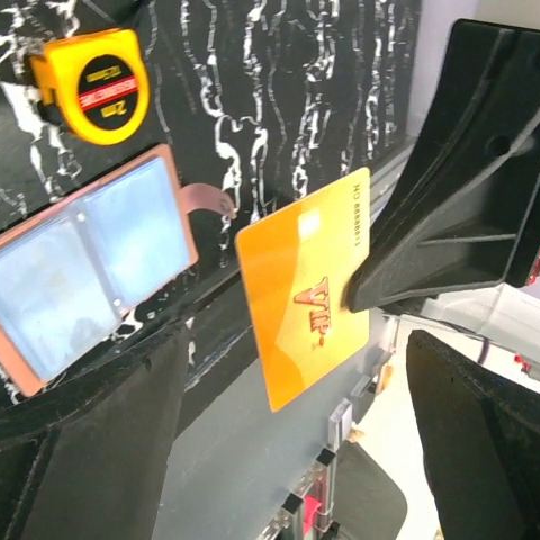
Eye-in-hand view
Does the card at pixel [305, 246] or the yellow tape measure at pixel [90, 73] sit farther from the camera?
the yellow tape measure

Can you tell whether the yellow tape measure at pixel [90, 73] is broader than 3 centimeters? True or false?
true

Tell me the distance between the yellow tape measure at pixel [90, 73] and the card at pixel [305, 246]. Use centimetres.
17.4 centimeters

